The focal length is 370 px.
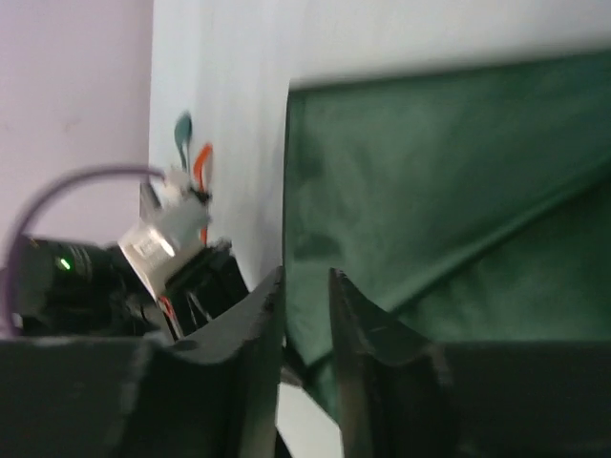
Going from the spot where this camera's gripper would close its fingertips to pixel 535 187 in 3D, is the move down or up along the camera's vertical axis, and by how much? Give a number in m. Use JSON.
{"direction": "up", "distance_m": 0.034}

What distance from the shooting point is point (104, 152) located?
69.4 centimetres

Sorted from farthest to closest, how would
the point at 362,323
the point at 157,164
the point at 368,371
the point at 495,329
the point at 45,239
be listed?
the point at 157,164
the point at 45,239
the point at 495,329
the point at 362,323
the point at 368,371

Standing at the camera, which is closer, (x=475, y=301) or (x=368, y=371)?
(x=368, y=371)

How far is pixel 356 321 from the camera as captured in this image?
91 mm

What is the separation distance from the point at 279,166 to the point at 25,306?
0.211 metres

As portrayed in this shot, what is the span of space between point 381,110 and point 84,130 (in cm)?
63.5

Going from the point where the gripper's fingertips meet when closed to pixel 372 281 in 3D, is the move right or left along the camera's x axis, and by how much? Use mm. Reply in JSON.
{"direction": "right", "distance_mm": 39}

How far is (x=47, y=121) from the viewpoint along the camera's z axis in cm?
61.8

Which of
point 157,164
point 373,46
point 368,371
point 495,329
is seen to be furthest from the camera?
point 157,164

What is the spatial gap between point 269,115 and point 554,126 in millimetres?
223

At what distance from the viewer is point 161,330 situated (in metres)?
0.288

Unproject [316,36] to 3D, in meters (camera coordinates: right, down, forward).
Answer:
(0.004, -0.133, 0.252)

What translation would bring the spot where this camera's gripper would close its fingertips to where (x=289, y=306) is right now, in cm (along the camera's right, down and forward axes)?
(-1.5, 4.4, 15.3)

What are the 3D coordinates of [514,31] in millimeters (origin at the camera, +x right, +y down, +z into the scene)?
(83, -81, 149)

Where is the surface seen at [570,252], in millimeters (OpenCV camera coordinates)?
(98, 8, 139)

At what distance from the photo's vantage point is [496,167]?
0.513 ft

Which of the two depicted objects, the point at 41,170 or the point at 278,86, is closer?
the point at 278,86

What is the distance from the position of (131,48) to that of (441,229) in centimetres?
64.0

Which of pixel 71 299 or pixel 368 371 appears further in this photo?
pixel 71 299

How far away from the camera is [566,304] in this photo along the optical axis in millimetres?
141

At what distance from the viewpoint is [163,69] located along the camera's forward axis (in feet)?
1.793

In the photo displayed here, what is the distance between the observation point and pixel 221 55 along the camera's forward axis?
382 mm

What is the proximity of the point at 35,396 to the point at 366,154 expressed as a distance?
207 mm

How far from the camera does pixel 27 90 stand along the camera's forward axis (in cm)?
57.9

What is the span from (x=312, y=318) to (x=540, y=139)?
0.192 metres

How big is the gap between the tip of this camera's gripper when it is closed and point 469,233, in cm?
7.9
